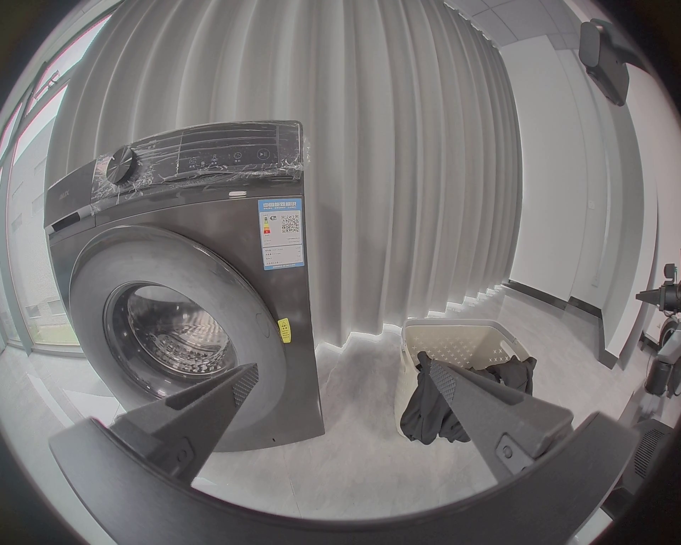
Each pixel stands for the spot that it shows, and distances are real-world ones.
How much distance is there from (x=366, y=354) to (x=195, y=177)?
95.6 cm

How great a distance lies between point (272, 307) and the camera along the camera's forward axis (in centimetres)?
30.7

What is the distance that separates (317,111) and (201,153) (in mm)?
667

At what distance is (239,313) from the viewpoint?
0.260m

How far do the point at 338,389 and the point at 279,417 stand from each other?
1.181 feet

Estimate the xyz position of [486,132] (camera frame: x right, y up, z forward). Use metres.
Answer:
(1.096, 1.052, 0.935)

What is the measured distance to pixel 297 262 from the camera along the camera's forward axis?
0.300 meters

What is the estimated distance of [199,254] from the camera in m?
0.208

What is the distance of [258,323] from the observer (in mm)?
272

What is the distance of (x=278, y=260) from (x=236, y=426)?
15.78 inches

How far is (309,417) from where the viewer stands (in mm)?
433

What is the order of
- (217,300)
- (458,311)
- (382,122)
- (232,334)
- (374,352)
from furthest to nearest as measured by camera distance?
(458,311), (374,352), (382,122), (232,334), (217,300)

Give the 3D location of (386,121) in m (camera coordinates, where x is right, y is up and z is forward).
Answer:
(0.209, 0.677, 0.668)

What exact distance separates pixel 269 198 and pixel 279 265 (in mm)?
106

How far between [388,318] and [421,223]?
583 mm

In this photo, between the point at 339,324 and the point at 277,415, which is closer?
the point at 277,415

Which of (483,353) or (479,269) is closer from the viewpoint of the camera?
(483,353)

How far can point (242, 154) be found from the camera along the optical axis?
0.710 ft

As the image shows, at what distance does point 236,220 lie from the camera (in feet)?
0.807

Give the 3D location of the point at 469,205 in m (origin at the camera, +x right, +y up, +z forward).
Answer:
(0.895, 0.465, 1.075)

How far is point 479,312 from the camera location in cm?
121.7

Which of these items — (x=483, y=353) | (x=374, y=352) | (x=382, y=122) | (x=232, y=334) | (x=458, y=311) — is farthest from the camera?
(x=458, y=311)

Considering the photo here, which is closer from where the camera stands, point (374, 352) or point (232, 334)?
point (232, 334)
